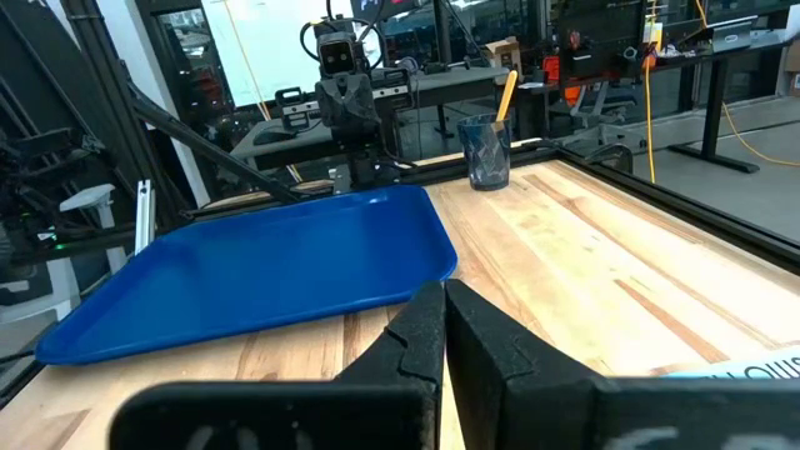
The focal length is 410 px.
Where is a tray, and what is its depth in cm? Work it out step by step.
Position in the image: (329, 256)
Endpoints: (82, 305), (445, 234)
Apparent span = sqrt((445 - 82)^2 + (305 - 234)^2) = 370 px
True span ≈ 44.9 cm
Depth = focal length * true span / apparent span = 410 * 44.9 / 370 = 49.8 cm
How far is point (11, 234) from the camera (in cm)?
73.7
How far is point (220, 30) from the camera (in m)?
3.004
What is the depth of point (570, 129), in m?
3.955
